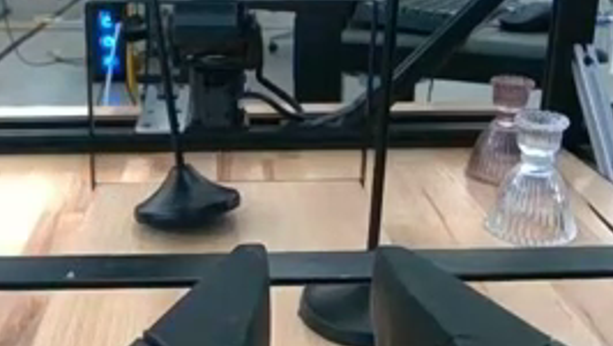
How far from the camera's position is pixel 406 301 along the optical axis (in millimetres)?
89

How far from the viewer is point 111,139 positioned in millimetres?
634

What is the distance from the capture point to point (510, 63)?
860 mm

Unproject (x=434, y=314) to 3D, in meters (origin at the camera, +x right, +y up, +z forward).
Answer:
(0.014, -0.015, 0.082)

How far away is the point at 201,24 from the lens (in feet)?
1.776

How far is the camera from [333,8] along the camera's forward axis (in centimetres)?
88.3

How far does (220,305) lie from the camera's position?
0.273ft

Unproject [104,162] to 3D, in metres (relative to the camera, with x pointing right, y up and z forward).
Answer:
(-0.168, 0.009, 0.609)

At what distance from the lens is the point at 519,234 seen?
0.544 m

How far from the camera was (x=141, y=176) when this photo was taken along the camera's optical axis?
583mm

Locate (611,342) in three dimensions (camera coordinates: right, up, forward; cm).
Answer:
(16.7, -9.3, 42.6)

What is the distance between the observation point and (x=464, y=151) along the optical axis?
2.346 ft
